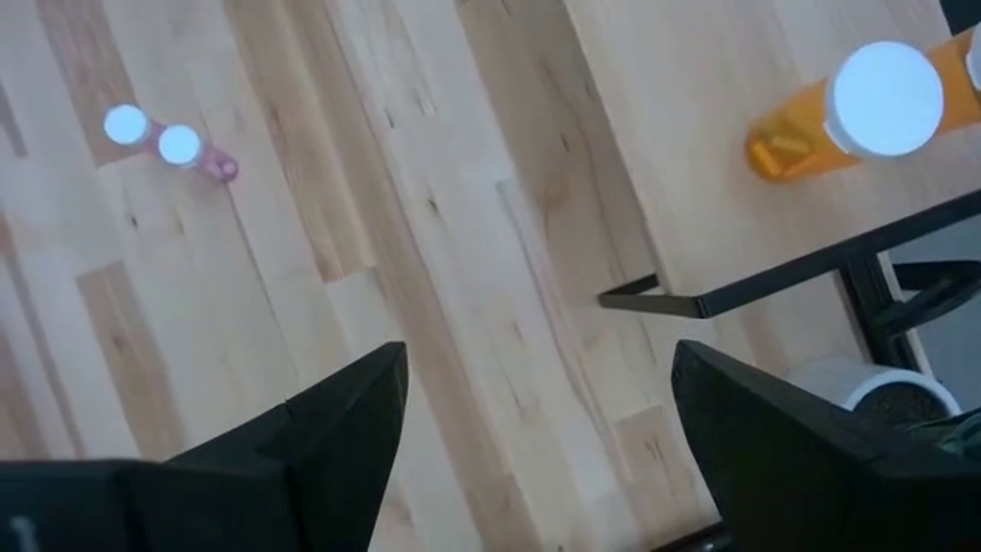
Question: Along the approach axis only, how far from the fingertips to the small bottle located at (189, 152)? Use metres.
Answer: 0.241

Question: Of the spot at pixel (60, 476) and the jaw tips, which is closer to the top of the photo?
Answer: the jaw tips

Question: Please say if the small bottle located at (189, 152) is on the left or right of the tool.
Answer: left

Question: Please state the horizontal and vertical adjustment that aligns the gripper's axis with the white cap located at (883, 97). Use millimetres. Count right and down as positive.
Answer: 141, -54

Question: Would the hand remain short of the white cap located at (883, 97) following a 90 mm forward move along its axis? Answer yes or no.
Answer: yes

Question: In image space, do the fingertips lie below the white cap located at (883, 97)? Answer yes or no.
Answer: yes

